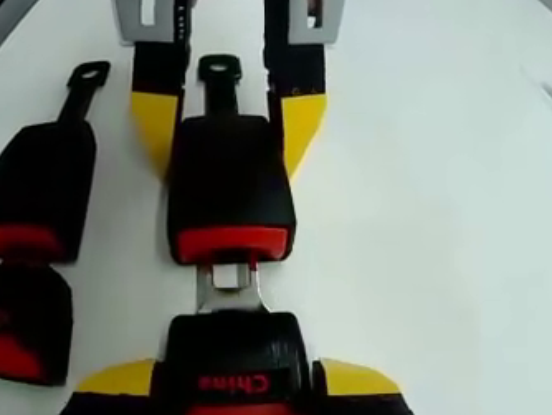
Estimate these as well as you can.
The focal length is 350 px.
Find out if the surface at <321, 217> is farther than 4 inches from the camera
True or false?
True.
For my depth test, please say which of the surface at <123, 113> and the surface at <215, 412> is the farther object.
The surface at <123, 113>.
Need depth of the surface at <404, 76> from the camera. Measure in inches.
Approximately 10 inches.
